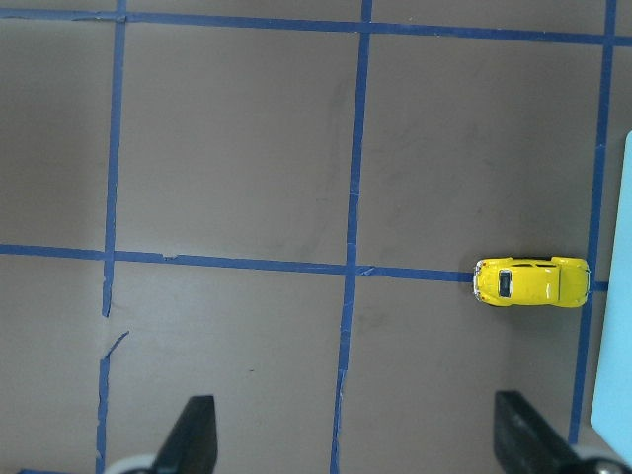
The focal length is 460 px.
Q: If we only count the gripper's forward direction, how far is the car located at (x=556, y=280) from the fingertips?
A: 10.1 in
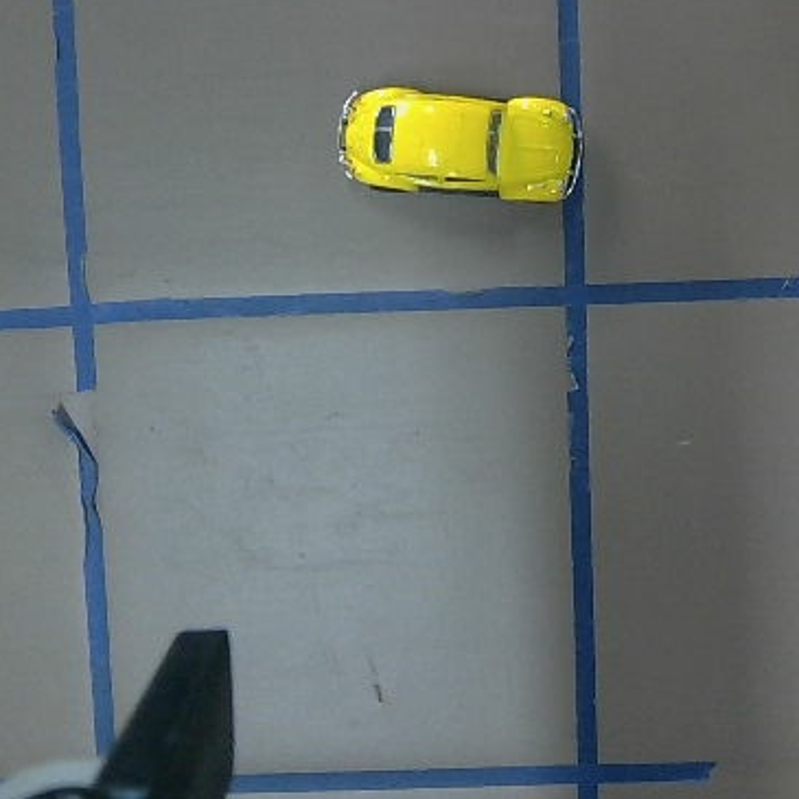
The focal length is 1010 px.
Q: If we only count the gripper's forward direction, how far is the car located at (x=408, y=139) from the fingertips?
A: 11.9 in
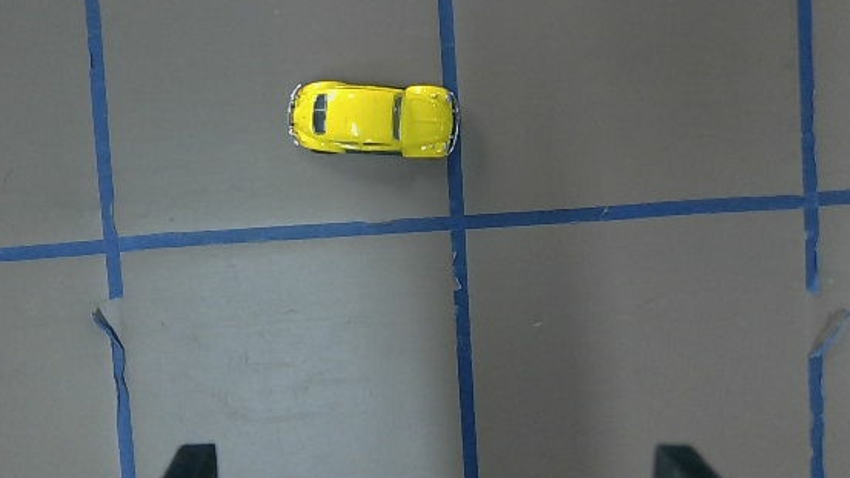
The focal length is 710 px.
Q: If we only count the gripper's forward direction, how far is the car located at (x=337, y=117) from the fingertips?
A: 11.9 in
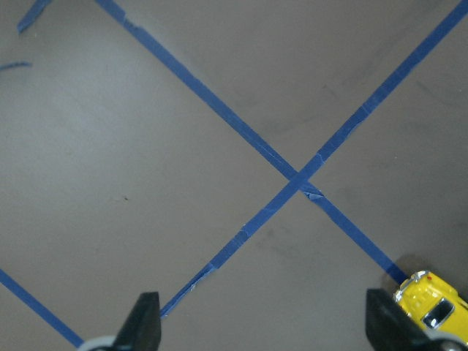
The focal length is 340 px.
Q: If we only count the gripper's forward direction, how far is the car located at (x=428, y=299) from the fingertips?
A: 4.0 in
